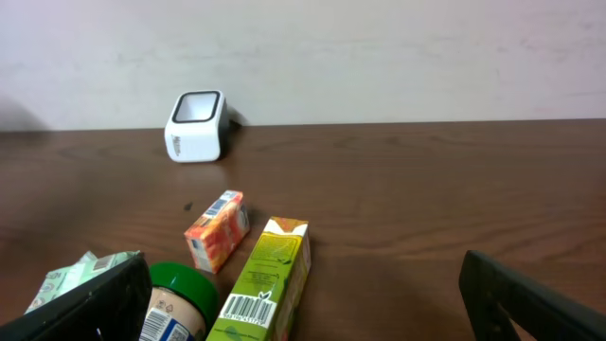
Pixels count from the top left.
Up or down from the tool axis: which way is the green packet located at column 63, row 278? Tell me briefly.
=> Shift down.
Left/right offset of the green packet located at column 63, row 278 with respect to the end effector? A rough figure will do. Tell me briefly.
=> Should be 22 centimetres left.
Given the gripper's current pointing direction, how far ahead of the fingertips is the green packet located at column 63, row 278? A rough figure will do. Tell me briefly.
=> 14 centimetres along the approach axis.
